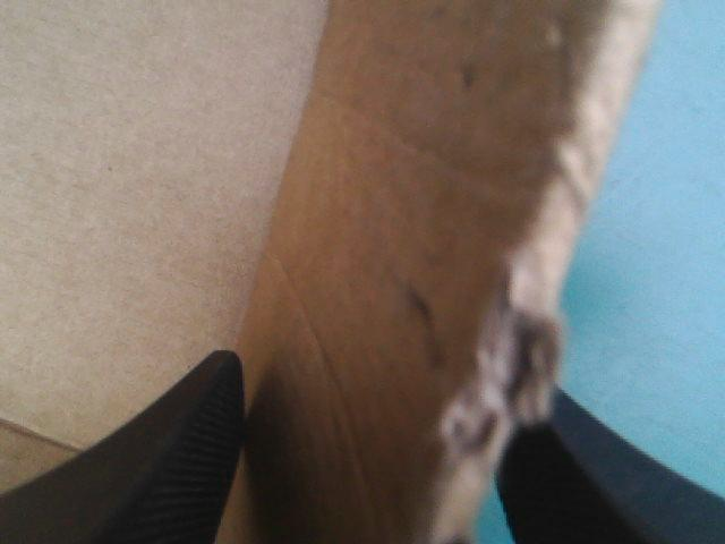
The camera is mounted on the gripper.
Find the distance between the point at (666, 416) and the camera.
14.7 centimeters
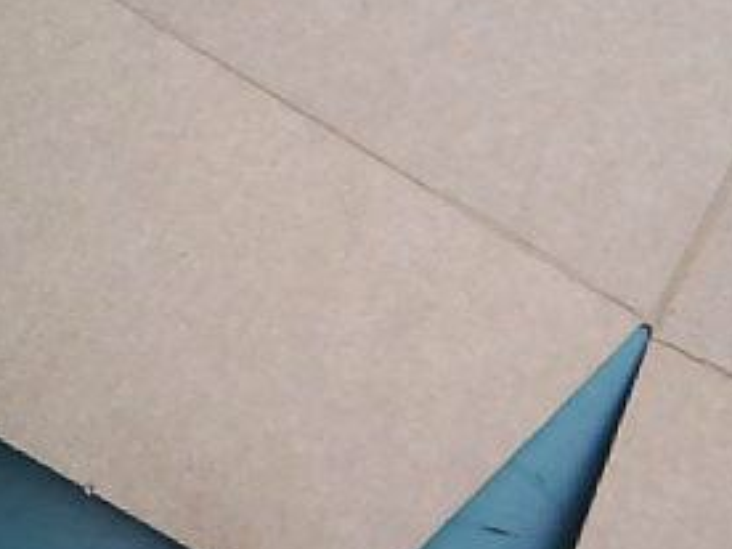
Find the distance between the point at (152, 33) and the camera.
31.0 centimeters
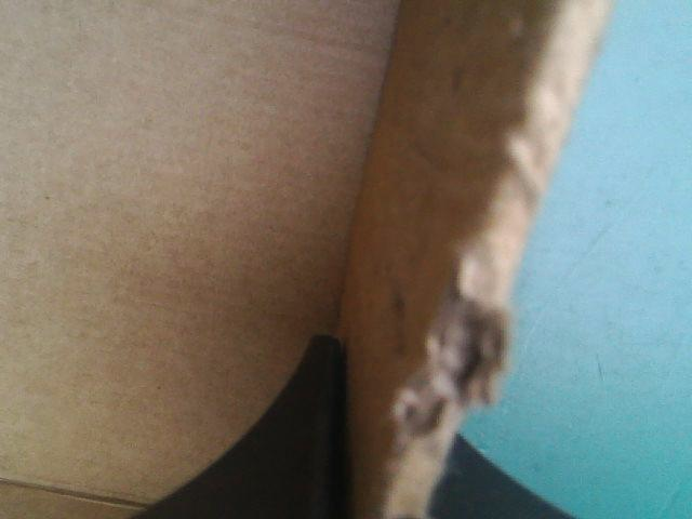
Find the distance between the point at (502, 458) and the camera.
17.6 centimeters
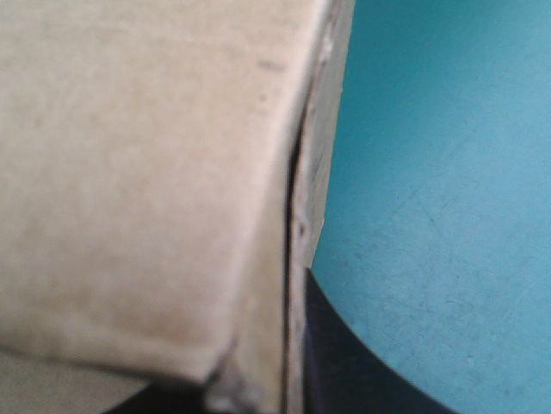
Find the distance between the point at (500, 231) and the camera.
22.6 centimeters
